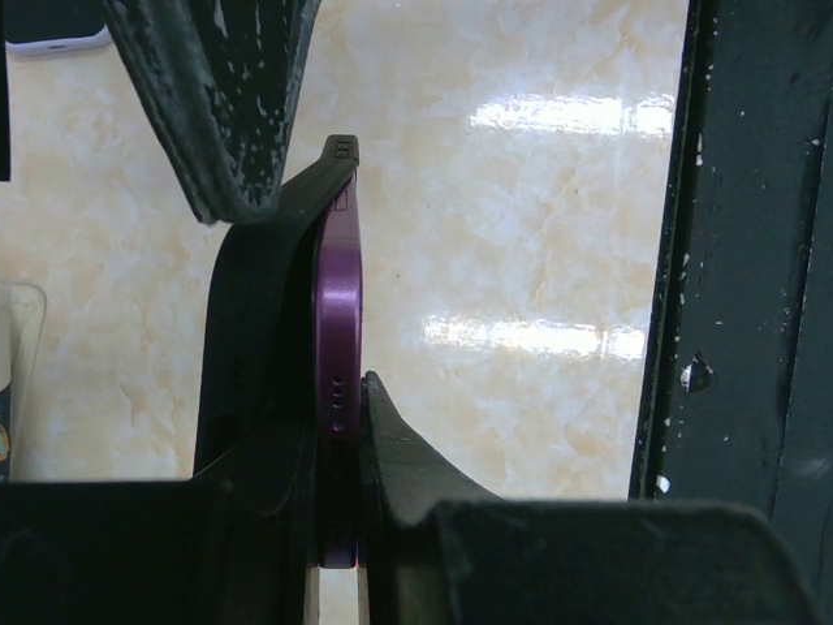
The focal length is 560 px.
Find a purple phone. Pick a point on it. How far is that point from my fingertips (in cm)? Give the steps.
Where the fingertips would meet: pixel (337, 385), depth ≈ 14.9 cm
Purple phone: pixel (337, 306), depth ≈ 9.0 cm
Ahead = object depth - fingertip depth = 9.0 - 14.9 = -5.9 cm
Right of the fingertips ≈ 0.0 cm
Down from the fingertips ≈ -2.0 cm
Distance = √(ahead² + right² + down²) = √((-5.9)² + 0.0² + (-2.0)²) = 6.2 cm
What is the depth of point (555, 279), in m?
0.325
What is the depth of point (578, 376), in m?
0.327
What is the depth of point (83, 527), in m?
0.032
